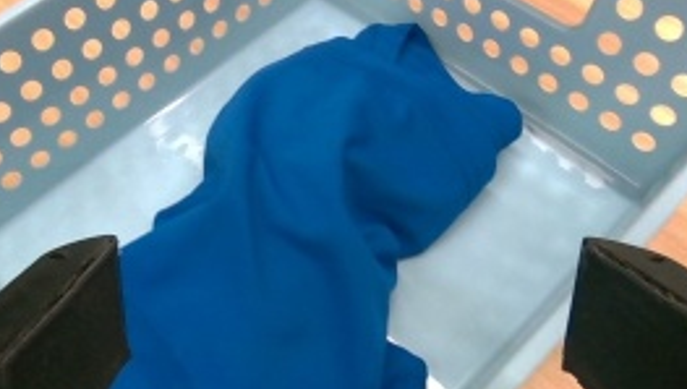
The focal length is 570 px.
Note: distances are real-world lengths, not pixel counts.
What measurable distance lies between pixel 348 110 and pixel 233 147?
4.6 cm

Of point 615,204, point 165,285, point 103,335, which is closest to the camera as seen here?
point 103,335

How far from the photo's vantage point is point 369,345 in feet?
0.63

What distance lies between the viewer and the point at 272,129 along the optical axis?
0.22 m

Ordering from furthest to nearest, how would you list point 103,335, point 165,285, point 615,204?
1. point 615,204
2. point 165,285
3. point 103,335

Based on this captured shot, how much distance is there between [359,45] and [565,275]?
138 mm

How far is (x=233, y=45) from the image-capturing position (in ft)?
0.95

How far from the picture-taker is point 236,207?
0.635 feet

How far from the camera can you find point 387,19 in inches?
11.67

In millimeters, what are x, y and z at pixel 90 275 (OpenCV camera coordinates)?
(-37, 12, 79)

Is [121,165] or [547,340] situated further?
[121,165]

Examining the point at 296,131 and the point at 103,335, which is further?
the point at 296,131

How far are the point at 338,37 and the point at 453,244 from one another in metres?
0.12

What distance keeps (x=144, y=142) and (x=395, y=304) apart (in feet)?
0.46

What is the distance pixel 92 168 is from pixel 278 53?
4.31 inches

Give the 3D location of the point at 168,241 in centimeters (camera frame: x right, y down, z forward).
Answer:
(-6.3, 1.7, 20.0)

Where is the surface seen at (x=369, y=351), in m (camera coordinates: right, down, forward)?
(0.009, 0.053, 0.191)

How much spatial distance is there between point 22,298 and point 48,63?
17.9cm

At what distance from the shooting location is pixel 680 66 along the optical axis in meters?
0.21

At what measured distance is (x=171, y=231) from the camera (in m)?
0.20

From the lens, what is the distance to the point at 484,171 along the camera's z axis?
0.778ft

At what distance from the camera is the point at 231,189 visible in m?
0.20

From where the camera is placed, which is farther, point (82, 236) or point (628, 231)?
point (82, 236)
